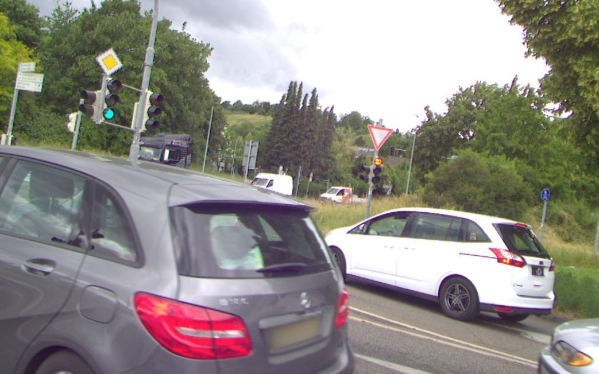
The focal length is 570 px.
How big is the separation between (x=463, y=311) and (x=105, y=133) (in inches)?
2016

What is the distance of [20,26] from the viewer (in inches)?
2406

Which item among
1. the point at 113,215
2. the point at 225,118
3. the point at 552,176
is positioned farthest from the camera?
the point at 225,118

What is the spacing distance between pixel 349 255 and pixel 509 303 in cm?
609

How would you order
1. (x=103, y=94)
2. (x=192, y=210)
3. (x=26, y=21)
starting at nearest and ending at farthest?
(x=192, y=210), (x=103, y=94), (x=26, y=21)

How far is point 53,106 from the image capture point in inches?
2120

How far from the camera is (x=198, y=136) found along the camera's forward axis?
6419 centimetres

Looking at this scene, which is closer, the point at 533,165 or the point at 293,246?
the point at 293,246

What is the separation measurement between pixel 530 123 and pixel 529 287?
28339 mm

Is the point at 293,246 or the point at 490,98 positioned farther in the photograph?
the point at 490,98

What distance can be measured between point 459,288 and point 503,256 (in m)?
0.82

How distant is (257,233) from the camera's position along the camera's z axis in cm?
259

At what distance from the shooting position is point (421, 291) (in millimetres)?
9319

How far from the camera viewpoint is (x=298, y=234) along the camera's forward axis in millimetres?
2936

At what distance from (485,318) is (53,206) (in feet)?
25.7

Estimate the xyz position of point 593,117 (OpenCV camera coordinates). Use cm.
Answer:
(609, -139, 1195)

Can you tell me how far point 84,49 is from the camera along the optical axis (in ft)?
185

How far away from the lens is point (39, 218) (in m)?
3.31

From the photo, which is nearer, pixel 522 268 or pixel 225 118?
pixel 522 268

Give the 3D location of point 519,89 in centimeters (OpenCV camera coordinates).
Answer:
(1687, -725, 4406)

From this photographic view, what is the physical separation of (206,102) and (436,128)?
35.7 meters

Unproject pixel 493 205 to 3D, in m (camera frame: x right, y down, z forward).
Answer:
(8.89, 0.83, 26.32)

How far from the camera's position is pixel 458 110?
4351cm
